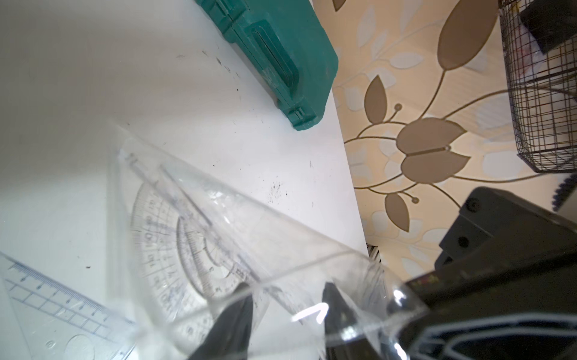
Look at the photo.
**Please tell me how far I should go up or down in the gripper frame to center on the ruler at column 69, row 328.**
down: 0.072 m

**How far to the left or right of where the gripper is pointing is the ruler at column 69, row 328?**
left: 0.163 m

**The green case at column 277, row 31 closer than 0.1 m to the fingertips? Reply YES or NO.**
NO

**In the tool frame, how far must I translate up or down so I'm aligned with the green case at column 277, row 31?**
up: 0.135 m

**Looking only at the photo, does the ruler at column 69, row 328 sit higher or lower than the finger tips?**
lower

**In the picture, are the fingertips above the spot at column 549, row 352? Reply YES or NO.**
YES

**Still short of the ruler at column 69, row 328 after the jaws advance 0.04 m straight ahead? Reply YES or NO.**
NO

